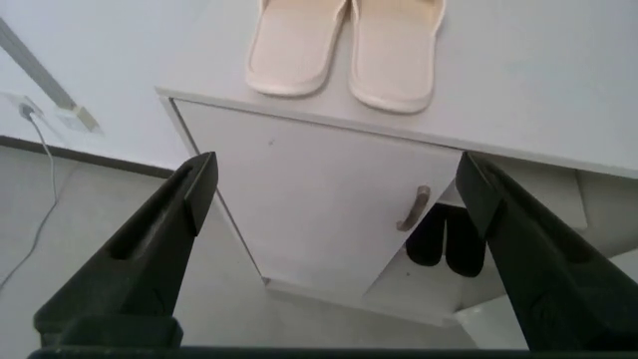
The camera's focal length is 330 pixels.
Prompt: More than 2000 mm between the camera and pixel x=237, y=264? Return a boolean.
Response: False

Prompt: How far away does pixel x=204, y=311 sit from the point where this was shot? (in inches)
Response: About 34.7 in.

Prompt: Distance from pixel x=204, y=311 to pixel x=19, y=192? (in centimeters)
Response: About 76.3 cm.

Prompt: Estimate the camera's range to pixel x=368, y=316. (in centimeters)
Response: About 86.7 cm.

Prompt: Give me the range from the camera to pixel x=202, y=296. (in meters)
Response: About 0.900 m.

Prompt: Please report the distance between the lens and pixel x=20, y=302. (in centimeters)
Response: About 89.5 cm.

